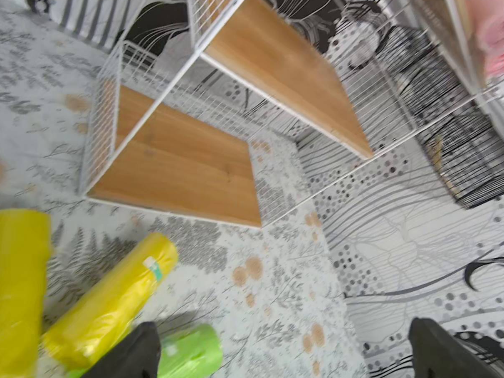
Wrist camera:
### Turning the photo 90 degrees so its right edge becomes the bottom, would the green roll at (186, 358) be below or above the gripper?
above

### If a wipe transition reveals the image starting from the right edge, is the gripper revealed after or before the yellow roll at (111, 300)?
before

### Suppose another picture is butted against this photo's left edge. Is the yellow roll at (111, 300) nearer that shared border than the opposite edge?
yes

